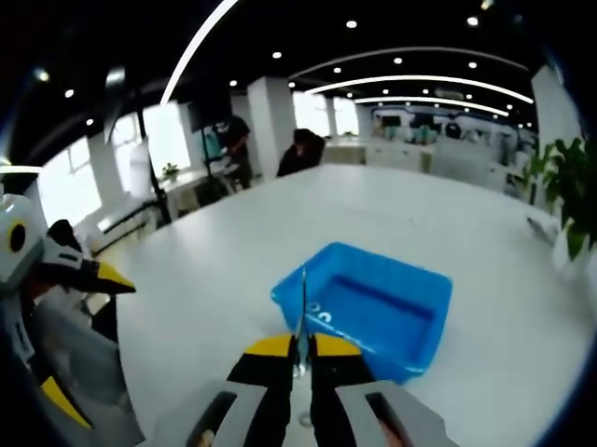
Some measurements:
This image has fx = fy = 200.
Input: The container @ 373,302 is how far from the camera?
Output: 0.23 m.
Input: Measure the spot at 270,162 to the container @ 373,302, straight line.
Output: 4.34 m.
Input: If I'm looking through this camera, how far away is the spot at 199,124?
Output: 1.46 m.
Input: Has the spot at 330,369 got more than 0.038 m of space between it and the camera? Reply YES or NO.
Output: YES.
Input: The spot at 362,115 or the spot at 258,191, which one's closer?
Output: The spot at 258,191.
